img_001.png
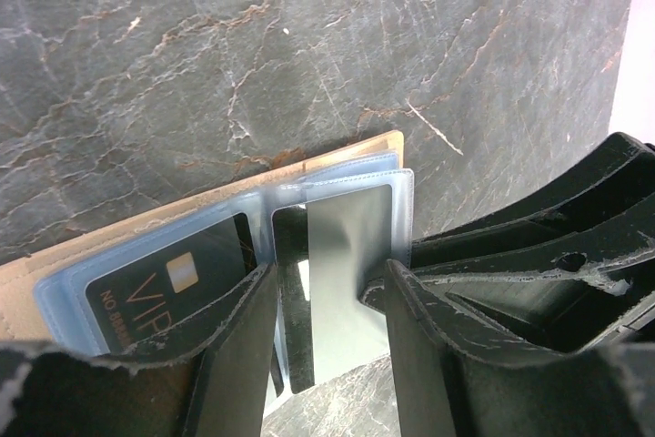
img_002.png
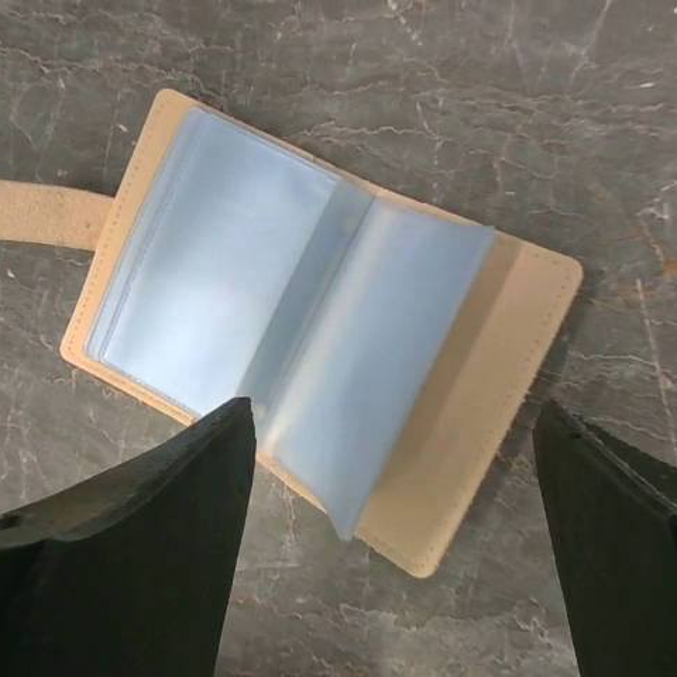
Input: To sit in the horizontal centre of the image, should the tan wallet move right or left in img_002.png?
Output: left
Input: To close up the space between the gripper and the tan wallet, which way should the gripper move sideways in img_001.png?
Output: left
